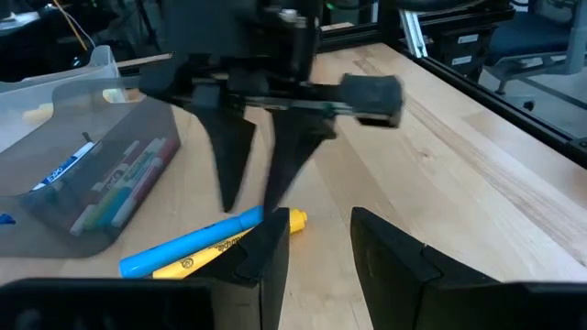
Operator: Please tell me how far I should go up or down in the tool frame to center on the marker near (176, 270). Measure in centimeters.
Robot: down by 8.5 centimeters
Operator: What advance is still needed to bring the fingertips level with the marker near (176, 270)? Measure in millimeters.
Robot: 76 millimeters
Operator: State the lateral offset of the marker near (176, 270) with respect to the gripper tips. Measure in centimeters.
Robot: left by 9.5 centimeters
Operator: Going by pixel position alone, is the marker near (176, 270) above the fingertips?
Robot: no
